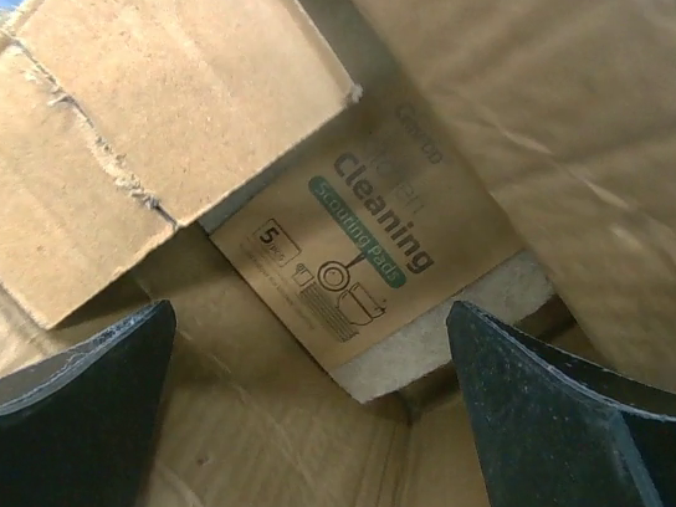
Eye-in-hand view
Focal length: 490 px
[INFO] distance camera to the spot at (x=510, y=501) (cm): 11
[INFO] distance camera to the spot at (x=184, y=347) (cm): 17
[INFO] distance camera to the spot at (x=204, y=394) (cm): 16
[INFO] distance camera to the spot at (x=149, y=86) (cm): 10
[INFO] distance camera to the spot at (x=62, y=501) (cm): 8
[INFO] distance camera to the spot at (x=480, y=231) (cm): 18
[INFO] depth reading for the spot at (x=139, y=357) (cm): 12
